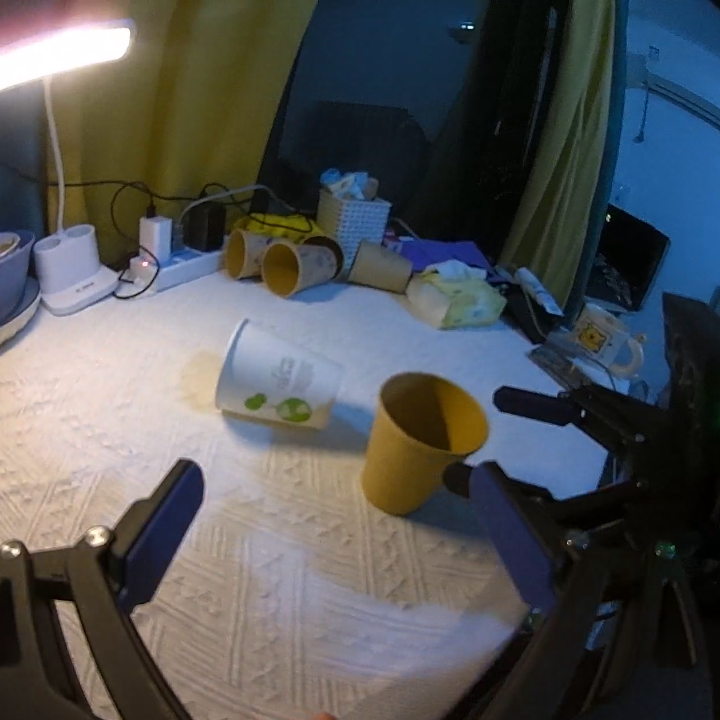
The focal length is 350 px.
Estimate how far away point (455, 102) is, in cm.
90.1
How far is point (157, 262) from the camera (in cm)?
38.1
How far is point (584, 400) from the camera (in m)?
0.178
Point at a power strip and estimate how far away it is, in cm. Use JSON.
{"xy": [189, 264], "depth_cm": 42.2}
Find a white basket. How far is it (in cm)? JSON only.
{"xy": [351, 220], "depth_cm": 53.0}
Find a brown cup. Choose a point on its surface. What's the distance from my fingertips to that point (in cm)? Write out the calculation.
Where the fingertips would meet: at (334, 461), depth ≈ 13.1 cm
Brown cup: at (427, 424), depth ≈ 23.7 cm
Ahead = object depth - fingertip depth = 23.7 - 13.1 = 10.6 cm
Right of the fingertips ≈ 6.5 cm
Down from the fingertips ≈ 0.3 cm
Straight-line distance = sqrt(ahead^2 + right^2 + down^2) = sqrt(10.6^2 + 6.5^2 + 0.3^2) = 12.4 cm
